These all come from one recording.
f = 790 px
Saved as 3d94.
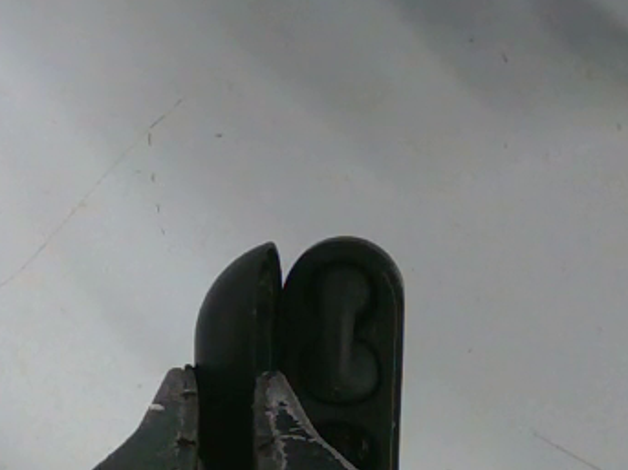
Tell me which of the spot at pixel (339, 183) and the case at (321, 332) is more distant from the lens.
spot at pixel (339, 183)
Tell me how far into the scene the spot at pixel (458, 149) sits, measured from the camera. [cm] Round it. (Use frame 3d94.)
39
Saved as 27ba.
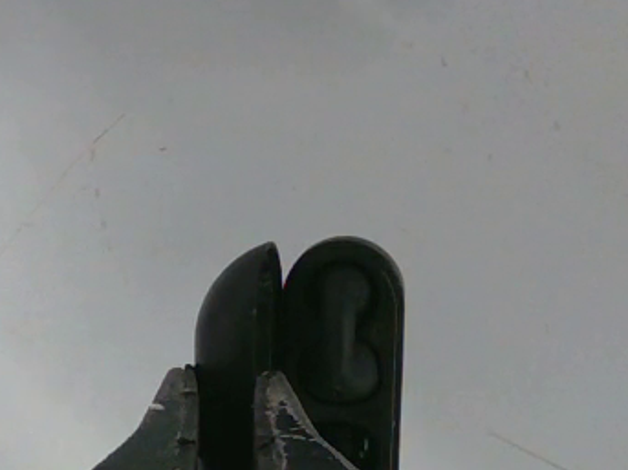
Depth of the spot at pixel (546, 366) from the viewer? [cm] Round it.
39
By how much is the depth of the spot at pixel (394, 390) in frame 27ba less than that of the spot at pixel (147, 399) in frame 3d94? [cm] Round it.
24
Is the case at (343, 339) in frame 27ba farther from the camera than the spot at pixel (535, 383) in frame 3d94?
no
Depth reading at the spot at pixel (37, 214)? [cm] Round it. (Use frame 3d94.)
39
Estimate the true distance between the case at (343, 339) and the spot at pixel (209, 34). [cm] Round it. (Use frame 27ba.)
27
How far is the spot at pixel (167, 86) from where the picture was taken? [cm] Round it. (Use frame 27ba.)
39
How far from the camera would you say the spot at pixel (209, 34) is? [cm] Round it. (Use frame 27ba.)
39
